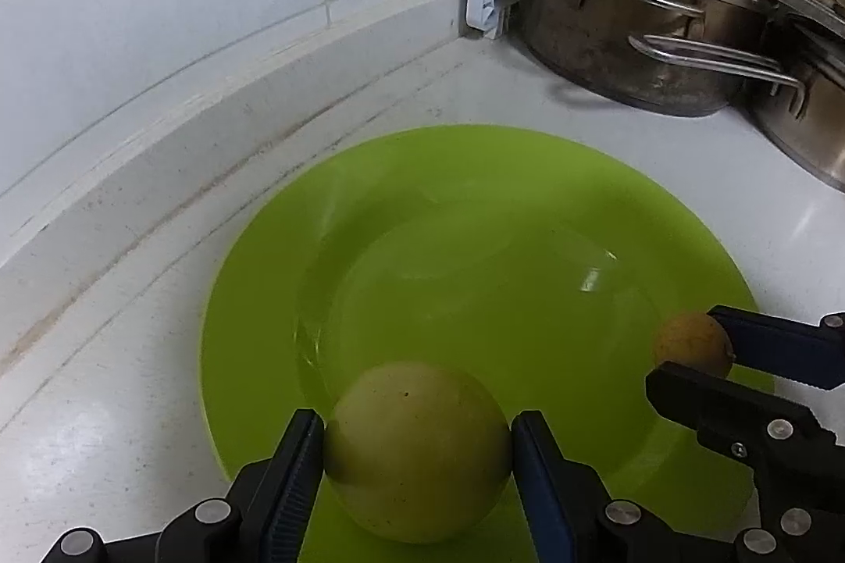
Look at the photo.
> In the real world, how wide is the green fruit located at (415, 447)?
Approx. 4.5cm.
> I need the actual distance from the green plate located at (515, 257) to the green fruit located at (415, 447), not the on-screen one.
Approx. 12.2cm.
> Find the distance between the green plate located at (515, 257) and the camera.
Approx. 20.4cm.
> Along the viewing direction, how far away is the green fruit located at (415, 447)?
Approx. 10.1cm.
